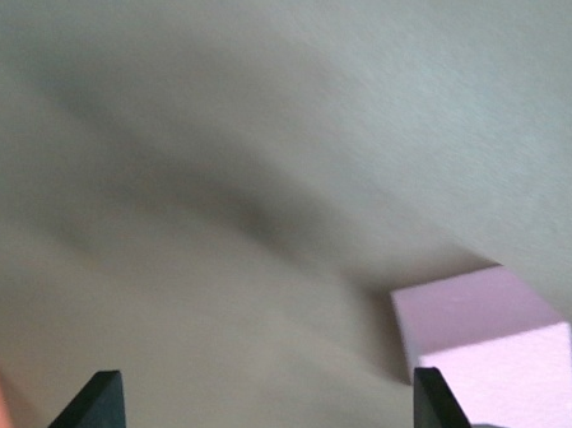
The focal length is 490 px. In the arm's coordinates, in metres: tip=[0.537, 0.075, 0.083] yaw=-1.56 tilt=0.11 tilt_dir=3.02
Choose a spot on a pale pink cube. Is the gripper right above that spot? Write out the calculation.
Pale pink cube: pixel (488, 353)
Going straight down, the gripper lands at: (281, 274)
Gap right in the picture ≈ 0.085 m
Gap up in the picture ≈ -0.012 m
Picture right, in the arm's axes = (cos(yaw), sin(yaw)) = (cos(-1.56), sin(-1.56)) = (0.011, -1.000)
Picture up, in the arm's axes = (-sin(yaw), cos(yaw)) = (1.000, 0.011)
Move = gap right × picture right + gap up × picture up = 0.085 × (0.011, -1.000) + (-0.012) × (1.000, 0.011) = (-0.011, -0.085) m
Target = tip + move = (0.537, 0.075) + (-0.011, -0.085) = (0.526, -0.010) m
Distance to move = √((-0.011)² + (-0.085)²) = 0.086 m
Lined up (within 0.02 m)? 0.086 ≥ 0.02, so no
